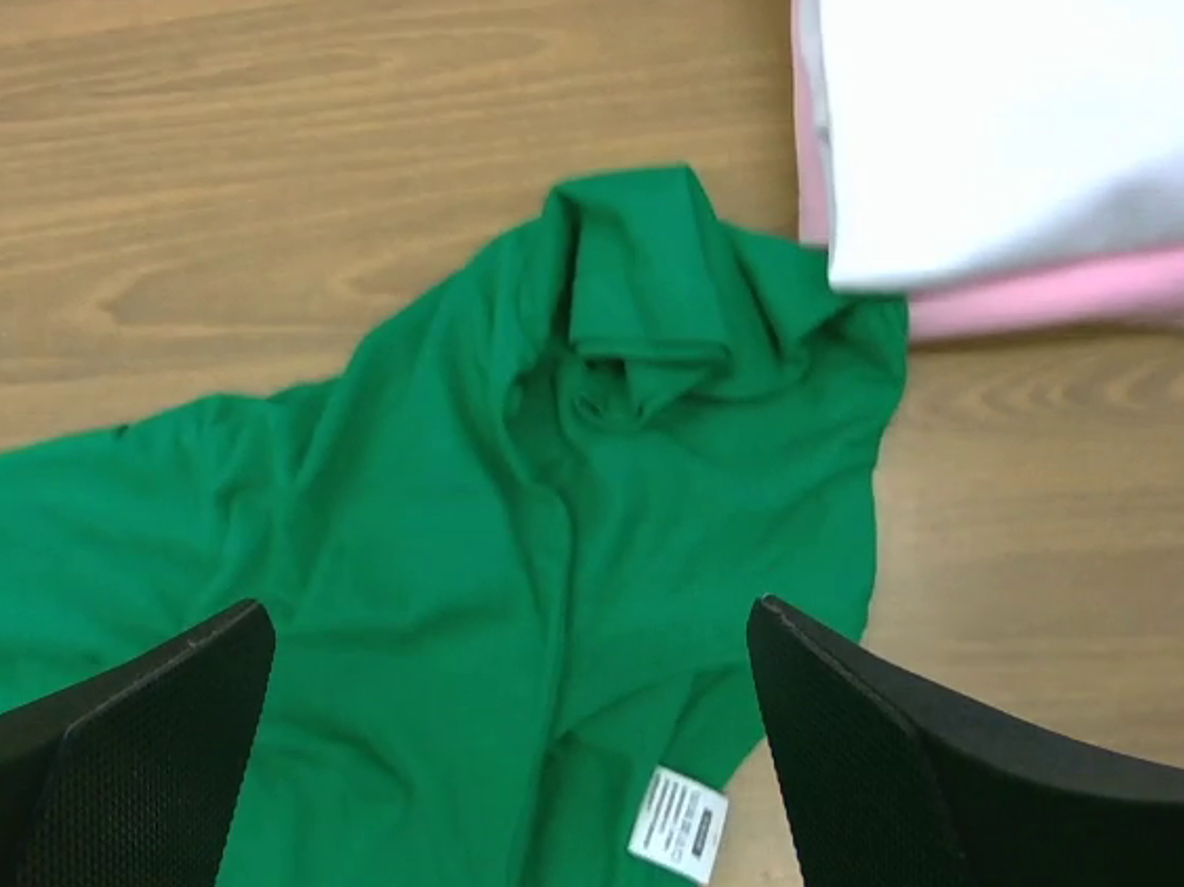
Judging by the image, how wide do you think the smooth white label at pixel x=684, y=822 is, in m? 0.030 metres.
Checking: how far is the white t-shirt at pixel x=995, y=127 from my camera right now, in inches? 9.6 inches.
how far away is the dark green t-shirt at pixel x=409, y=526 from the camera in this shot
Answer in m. 0.305 metres.
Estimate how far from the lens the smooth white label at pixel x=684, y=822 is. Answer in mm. 288 millimetres.
